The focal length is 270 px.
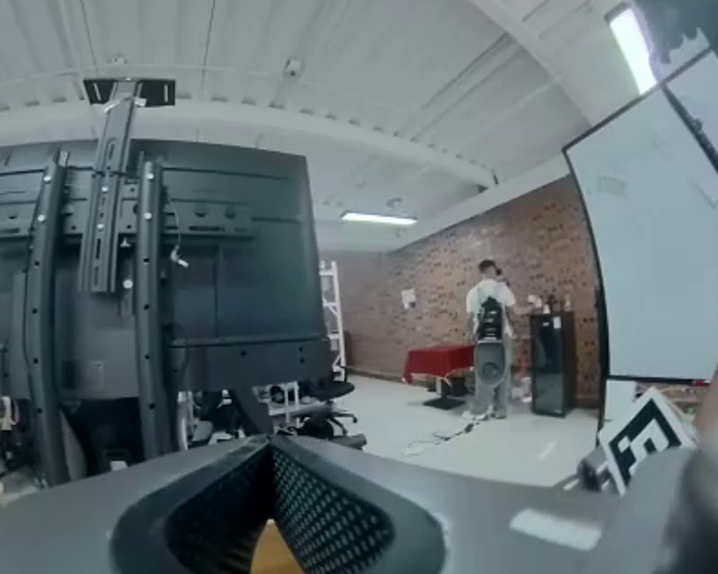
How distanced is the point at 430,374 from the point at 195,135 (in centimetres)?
341.4

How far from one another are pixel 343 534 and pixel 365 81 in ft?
7.673

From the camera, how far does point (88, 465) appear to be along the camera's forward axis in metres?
0.527

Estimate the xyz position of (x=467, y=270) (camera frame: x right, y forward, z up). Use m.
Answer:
(1.482, 3.848, 0.228)

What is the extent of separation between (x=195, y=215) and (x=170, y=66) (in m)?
1.645

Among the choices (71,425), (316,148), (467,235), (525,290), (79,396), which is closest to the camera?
(79,396)

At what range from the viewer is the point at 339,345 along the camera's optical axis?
10.948 feet

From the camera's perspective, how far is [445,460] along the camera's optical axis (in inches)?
71.51

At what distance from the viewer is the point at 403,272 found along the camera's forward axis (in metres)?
4.621

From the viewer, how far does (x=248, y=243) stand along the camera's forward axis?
61.4 centimetres

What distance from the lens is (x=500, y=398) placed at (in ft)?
8.488

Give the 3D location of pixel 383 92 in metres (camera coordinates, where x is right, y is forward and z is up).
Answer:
(0.265, 1.947, 1.483)

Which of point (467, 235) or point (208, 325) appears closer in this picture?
point (208, 325)

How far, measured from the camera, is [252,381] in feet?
1.766

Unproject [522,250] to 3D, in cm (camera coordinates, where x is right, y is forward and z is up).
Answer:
(198.5, 331.8, 44.5)

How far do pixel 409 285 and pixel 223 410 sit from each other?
3.497 metres

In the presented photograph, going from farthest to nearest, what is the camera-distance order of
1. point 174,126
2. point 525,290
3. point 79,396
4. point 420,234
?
1. point 420,234
2. point 525,290
3. point 174,126
4. point 79,396

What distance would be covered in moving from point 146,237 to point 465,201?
4073 mm

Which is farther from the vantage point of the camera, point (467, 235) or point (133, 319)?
point (467, 235)

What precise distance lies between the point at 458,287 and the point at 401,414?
191.4cm

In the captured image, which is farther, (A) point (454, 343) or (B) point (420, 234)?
(B) point (420, 234)

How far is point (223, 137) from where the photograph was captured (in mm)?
1957

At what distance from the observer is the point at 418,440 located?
2.215 meters
